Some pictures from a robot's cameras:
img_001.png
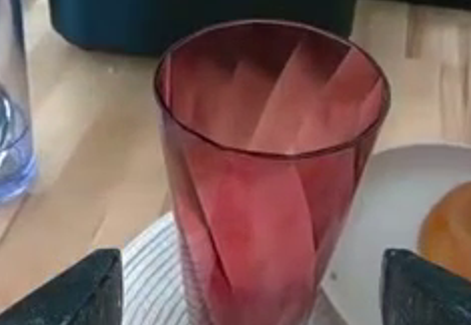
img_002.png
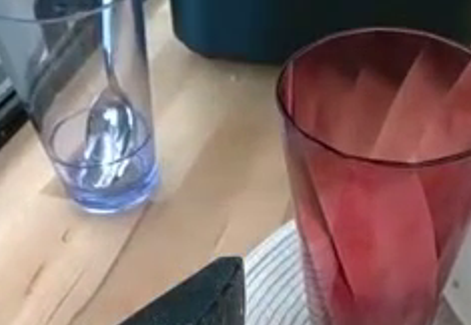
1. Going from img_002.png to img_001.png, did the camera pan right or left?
right
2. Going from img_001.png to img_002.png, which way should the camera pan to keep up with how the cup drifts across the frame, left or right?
right
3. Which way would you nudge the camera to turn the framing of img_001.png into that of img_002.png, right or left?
left
